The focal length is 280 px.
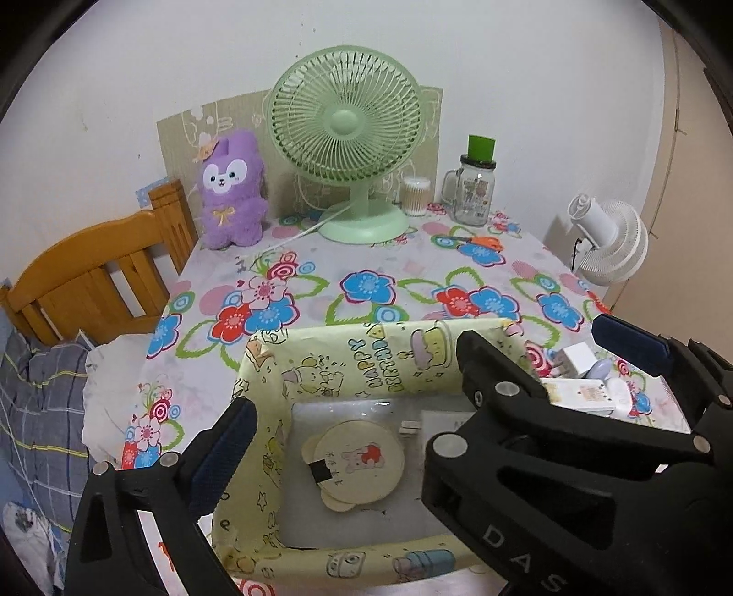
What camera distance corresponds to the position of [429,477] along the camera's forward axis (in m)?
0.059

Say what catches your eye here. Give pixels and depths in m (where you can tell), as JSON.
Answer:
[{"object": "yellow cartoon-print box", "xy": [320, 366], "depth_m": 0.206}, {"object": "round bear-shaped mirror", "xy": [354, 463]}]

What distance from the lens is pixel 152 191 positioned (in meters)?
0.395

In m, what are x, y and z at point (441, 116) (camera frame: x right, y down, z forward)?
(0.156, -0.441, 0.478)

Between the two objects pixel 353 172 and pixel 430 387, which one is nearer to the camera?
pixel 430 387

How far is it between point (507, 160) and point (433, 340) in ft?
2.100

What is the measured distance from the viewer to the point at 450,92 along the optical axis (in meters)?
0.437

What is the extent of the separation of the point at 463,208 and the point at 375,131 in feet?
0.892

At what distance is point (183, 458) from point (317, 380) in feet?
0.498

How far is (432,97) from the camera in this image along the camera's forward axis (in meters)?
0.444

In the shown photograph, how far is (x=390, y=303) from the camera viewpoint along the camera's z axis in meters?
0.356

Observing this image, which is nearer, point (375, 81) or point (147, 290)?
point (375, 81)

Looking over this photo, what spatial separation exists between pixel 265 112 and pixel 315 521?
61.3 centimetres

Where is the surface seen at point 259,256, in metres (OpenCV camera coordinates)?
(-0.187, -0.108, 0.447)

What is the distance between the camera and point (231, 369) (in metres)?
0.281

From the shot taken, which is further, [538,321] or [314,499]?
[538,321]

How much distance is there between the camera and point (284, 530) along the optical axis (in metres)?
0.162

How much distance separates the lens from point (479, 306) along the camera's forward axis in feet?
1.155
